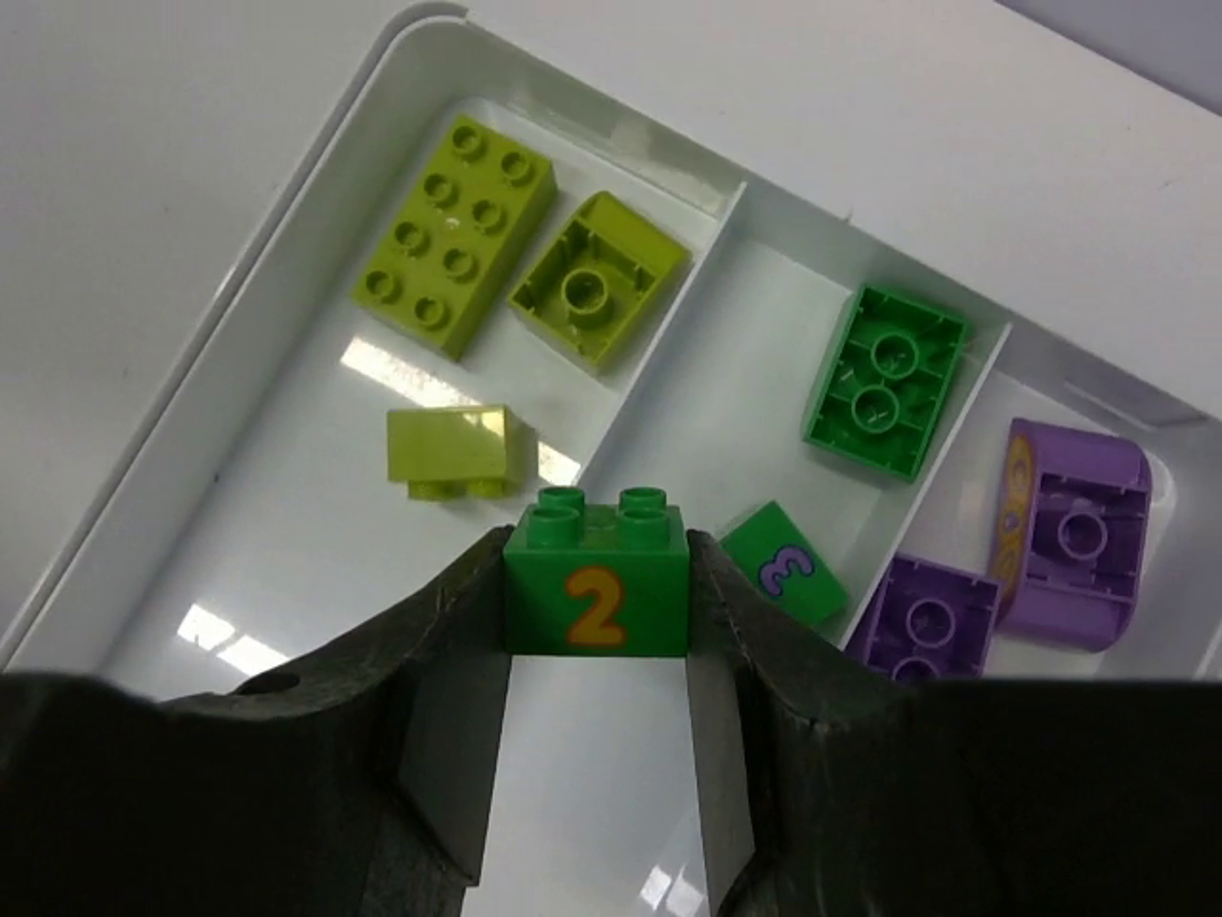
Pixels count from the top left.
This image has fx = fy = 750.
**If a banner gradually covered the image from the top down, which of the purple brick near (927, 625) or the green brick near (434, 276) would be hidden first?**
the green brick

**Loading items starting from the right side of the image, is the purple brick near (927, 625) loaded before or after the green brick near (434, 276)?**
before

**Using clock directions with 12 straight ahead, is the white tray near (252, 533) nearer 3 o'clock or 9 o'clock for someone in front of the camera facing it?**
3 o'clock

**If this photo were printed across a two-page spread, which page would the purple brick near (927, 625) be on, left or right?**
right

